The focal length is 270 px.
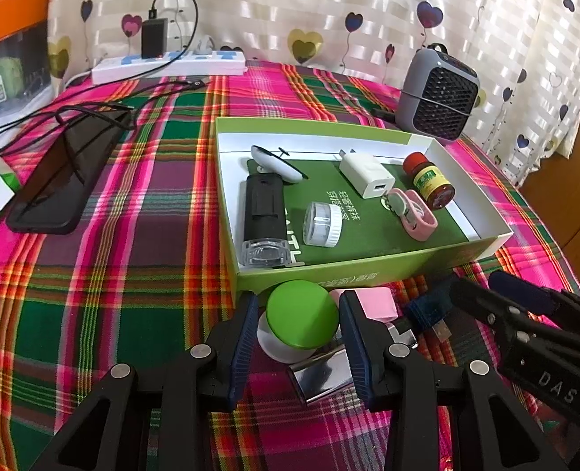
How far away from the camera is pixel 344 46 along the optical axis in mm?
446

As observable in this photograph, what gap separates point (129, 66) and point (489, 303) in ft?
1.609

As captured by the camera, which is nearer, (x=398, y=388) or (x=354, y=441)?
(x=398, y=388)

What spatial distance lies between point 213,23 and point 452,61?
397mm

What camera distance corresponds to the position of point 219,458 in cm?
8.9

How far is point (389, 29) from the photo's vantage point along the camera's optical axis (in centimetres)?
41.8

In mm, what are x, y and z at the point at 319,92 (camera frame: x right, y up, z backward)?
(46, 223, -384)

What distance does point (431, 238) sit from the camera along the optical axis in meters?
0.207

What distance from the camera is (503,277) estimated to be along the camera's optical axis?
0.501ft

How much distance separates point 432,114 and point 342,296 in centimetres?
31.5

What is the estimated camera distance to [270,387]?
117 millimetres

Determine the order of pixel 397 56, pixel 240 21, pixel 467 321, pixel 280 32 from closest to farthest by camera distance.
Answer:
pixel 467 321
pixel 240 21
pixel 280 32
pixel 397 56

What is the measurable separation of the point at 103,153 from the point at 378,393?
249 millimetres

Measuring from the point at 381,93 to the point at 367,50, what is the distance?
0.108 meters

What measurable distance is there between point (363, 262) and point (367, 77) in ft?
1.758

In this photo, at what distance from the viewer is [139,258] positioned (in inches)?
5.73

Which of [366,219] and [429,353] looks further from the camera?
[366,219]

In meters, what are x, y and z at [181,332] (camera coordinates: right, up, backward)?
(-0.055, -0.049, -0.125)

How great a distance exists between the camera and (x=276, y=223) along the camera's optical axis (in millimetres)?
154

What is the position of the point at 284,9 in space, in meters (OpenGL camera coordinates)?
(-0.014, 0.408, -0.371)

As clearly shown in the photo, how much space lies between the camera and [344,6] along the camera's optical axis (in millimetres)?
371

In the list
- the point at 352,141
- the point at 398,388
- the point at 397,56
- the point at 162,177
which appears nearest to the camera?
the point at 398,388

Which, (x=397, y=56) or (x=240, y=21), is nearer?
(x=240, y=21)
